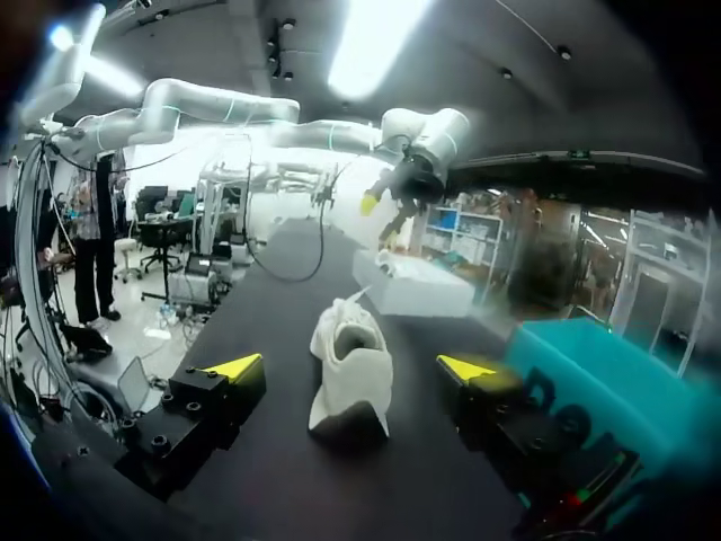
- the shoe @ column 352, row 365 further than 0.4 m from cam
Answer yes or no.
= No.
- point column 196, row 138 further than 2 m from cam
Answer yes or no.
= Yes.
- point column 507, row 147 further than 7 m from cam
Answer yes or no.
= No.
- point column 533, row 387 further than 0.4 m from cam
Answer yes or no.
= No.
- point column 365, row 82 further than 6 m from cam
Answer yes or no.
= No.
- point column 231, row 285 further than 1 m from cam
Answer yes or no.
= Yes.
